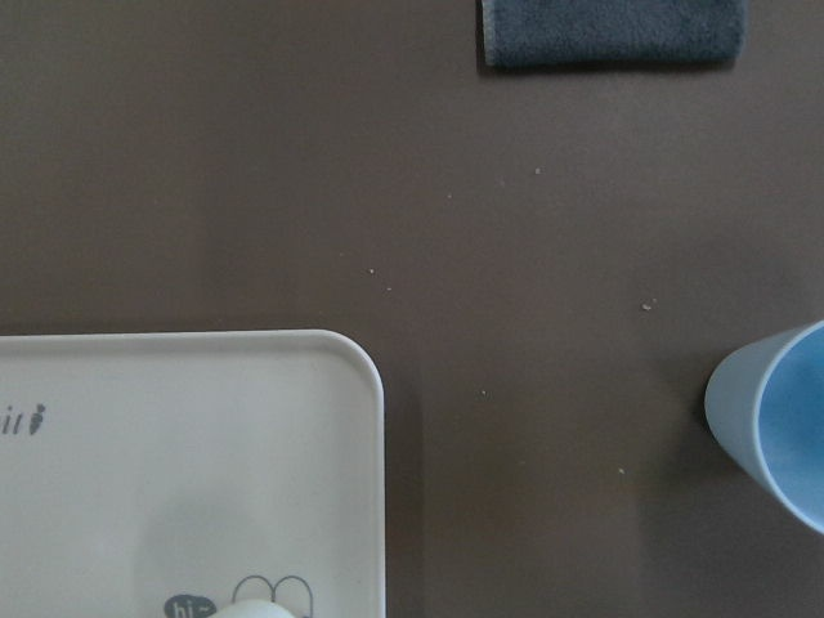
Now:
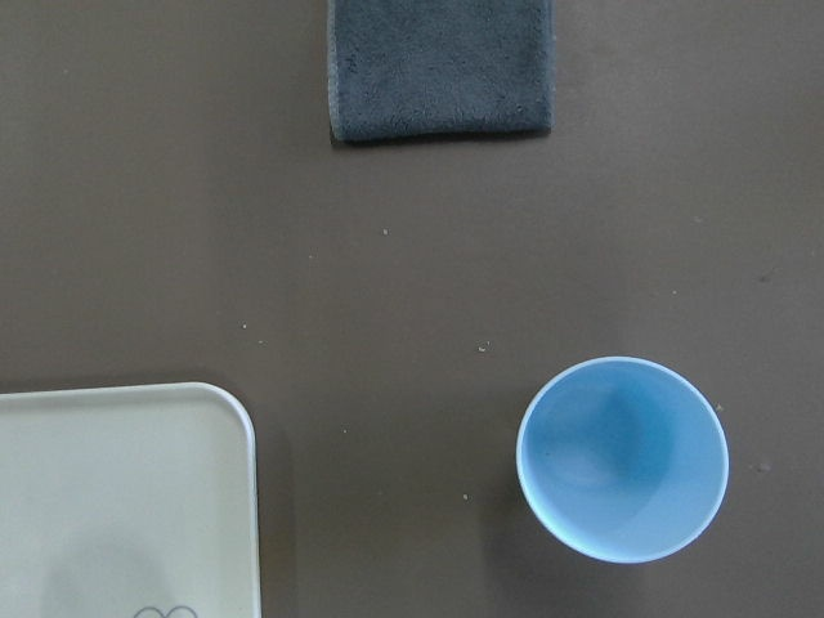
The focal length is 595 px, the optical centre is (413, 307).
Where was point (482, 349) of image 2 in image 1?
[647, 307]
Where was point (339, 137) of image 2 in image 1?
[490, 60]
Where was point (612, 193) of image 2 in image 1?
[807, 137]
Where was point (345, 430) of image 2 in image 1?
[484, 391]
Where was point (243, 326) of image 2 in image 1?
[370, 270]
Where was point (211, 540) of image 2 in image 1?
[328, 504]
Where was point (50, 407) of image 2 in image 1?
[149, 351]
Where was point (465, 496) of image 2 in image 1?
[621, 470]
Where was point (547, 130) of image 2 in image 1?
[736, 61]
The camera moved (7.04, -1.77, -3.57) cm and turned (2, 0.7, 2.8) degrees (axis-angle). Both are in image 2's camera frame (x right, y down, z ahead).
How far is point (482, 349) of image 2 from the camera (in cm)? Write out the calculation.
In image 1: (647, 307)
Lens distortion: small
Without the rotation = (647, 307) rotated by (-2, -0.7, -2.8) degrees = (639, 317)
Disparity in x = 639 - 482 = 157 px
Pixels from centre = 639 - 413 = 226 px
Depth = (focal length * move right - pixels from centre * move ahead) / disparity = (595 * 7.04 - 226 * (-3.57)) / 157 = (4188.8 - (-806.82)) / 157 = 4995.62 / 157 = 31.8 cm
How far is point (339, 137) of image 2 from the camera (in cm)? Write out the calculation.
In image 1: (490, 60)
Lens distortion: small
Without the rotation = (490, 60) rotated by (-2, -0.7, -2.8) degrees = (470, 81)
Disparity in x = 470 - 339 = 131 px
Pixels from centre = 470 - 413 = 57 px
Depth = (focal length * move right - pixels from centre * move ahead) / disparity = (595 * 7.04 - 57 * (-3.57)) / 131 = (4188.8 - (-203.49)) / 131 = 4392.29 / 131 = 33.5 cm
